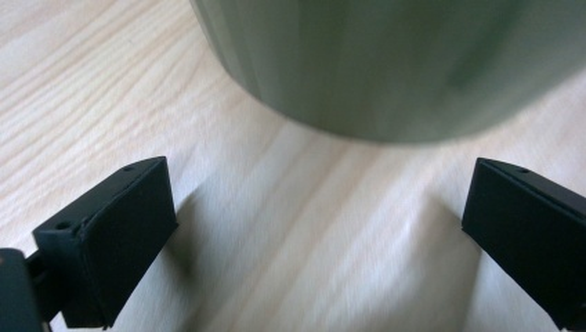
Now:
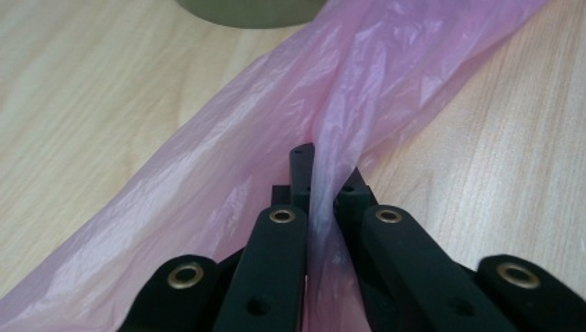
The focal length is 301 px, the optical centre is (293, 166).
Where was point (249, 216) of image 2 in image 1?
out of view
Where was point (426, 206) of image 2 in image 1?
out of view
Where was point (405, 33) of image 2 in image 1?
hidden
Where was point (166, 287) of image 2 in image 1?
on the gripper
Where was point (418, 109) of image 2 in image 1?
out of view
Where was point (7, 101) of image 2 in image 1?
out of view
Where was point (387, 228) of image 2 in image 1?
on the gripper
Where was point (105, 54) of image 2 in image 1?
[82, 85]
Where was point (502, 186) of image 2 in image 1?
out of view
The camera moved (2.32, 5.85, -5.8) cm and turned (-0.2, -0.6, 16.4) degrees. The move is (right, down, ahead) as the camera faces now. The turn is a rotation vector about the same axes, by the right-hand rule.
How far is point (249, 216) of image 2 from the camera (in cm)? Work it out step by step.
Same point in image 1: out of view, so can't triangulate
Depth by eye ≈ 10.8 cm
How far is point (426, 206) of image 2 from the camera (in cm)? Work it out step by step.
Same point in image 1: out of view, so can't triangulate
Depth by eye ≈ 12.1 cm
